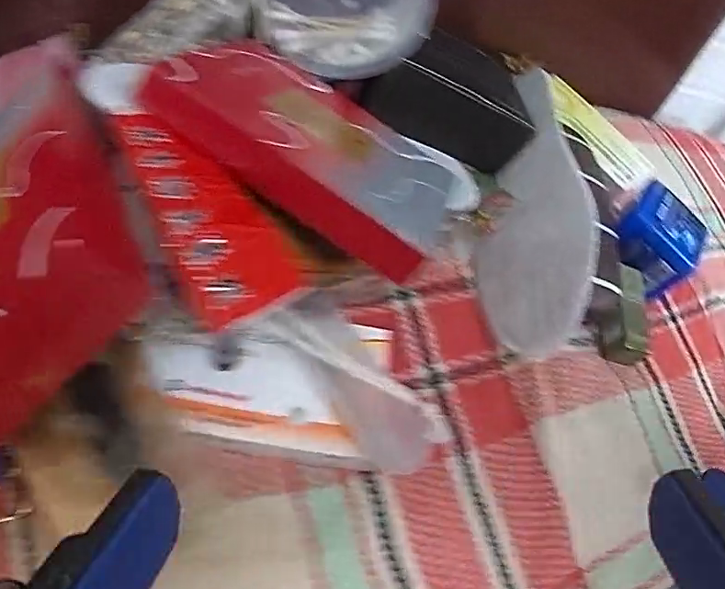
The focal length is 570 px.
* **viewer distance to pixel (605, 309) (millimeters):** 306
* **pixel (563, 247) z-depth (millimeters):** 285
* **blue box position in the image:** (662, 237)
